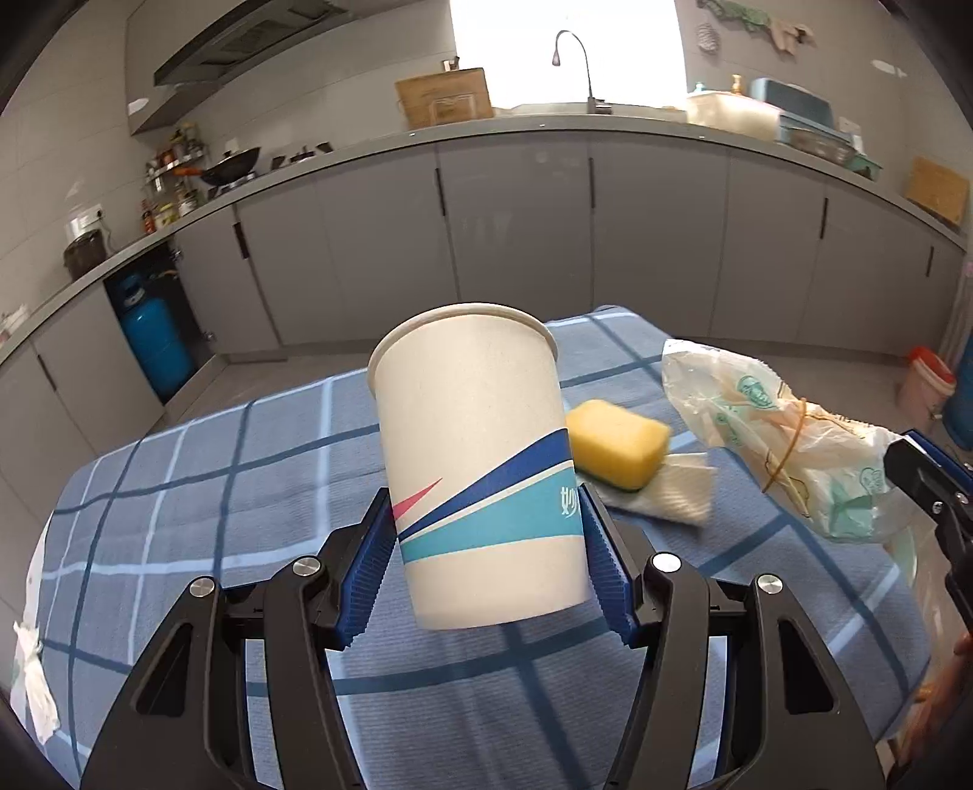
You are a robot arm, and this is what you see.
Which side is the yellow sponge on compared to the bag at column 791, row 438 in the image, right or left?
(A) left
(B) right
(A) left
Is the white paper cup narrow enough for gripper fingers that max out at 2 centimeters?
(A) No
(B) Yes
(A) No
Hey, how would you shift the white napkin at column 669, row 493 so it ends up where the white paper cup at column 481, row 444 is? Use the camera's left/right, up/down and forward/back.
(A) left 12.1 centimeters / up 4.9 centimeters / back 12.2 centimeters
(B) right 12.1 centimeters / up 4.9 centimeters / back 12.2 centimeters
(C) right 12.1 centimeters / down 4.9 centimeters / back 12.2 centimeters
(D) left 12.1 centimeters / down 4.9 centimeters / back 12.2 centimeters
(A) left 12.1 centimeters / up 4.9 centimeters / back 12.2 centimeters
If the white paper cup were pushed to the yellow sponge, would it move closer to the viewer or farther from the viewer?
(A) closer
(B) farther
(B) farther
